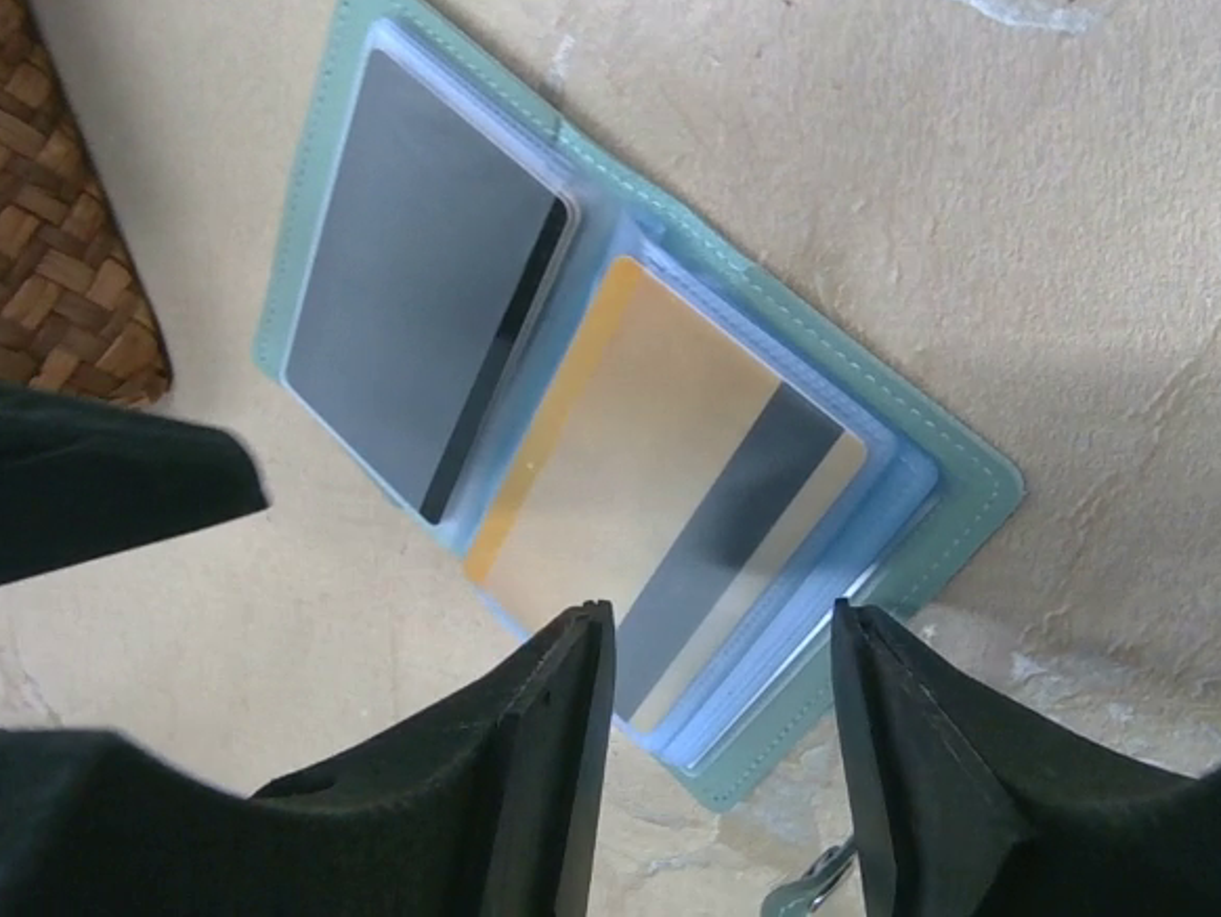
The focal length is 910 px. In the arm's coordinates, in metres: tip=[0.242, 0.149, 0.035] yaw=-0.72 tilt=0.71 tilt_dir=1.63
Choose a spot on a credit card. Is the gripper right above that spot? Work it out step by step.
Credit card: at (684, 464)
Where the gripper would land: (789, 592)
Error right in the image ≈ -0.021 m
Error up in the image ≈ 0.022 m
Image right, in the arm's axes = (cos(yaw), sin(yaw)) = (cos(-0.72), sin(-0.72)) = (0.752, -0.659)
Image up, in the arm's axes = (-sin(yaw), cos(yaw)) = (0.659, 0.752)
Move = error right · image right + error up · image up = -0.021 · (0.752, -0.659) + 0.022 · (0.659, 0.752) = (-0.001, 0.030) m
Goal = tip + move = (0.242, 0.149) + (-0.001, 0.030) = (0.241, 0.179) m
Length of the move = √((-0.001)² + 0.030²) = 0.030 m
Lined up (within 0.02 m)? 0.030 ≥ 0.02, so no
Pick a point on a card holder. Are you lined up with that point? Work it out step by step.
Card holder: at (884, 487)
Where the gripper would land: (789, 592)
Error right in the image ≈ 0.017 m
Error up in the image ≈ 0.023 m
Image right, in the arm's axes = (cos(yaw), sin(yaw)) = (cos(-0.72), sin(-0.72)) = (0.752, -0.659)
Image up, in the arm's axes = (-sin(yaw), cos(yaw)) = (0.659, 0.752)
Move = error right · image right + error up · image up = 0.017 · (0.752, -0.659) + 0.023 · (0.659, 0.752) = (0.028, 0.006) m
Goal = tip + move = (0.242, 0.149) + (0.028, 0.006) = (0.270, 0.155) m
Length of the move = √(0.028² + 0.006²) = 0.029 m
Lined up (within 0.02 m)? 0.029 ≥ 0.02, so no
